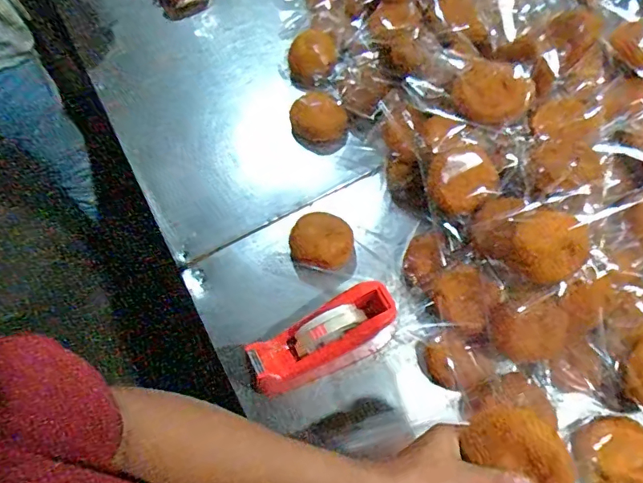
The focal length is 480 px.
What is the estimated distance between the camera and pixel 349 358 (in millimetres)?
659

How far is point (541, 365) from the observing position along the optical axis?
611 mm

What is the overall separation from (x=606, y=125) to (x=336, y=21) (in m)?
0.489

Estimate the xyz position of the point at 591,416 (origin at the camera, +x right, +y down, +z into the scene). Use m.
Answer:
(0.350, 0.227, 0.624)

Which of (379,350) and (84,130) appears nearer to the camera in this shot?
(379,350)

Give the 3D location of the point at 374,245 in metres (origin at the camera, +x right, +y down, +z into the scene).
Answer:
(0.083, 0.007, 0.764)

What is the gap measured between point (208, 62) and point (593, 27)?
655mm

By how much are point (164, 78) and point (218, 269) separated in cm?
43.1

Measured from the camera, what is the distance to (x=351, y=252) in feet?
2.303

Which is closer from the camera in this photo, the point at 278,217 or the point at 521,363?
the point at 521,363

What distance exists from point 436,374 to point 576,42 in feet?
1.798

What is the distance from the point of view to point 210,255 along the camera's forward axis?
2.426 feet

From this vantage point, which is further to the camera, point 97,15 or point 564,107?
point 97,15

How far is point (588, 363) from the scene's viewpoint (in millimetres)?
604

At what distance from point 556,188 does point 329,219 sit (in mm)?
301

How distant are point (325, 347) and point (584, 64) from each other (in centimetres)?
61.7

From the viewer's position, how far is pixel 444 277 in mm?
659

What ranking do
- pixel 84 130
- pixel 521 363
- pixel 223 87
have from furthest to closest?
pixel 84 130 → pixel 223 87 → pixel 521 363

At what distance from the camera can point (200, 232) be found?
75.7 centimetres

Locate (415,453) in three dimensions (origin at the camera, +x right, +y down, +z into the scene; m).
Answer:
(0.083, 0.186, 0.422)

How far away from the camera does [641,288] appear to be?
0.633m

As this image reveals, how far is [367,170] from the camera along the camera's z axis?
2.635ft

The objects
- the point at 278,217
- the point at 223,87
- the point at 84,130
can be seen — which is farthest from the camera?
the point at 84,130
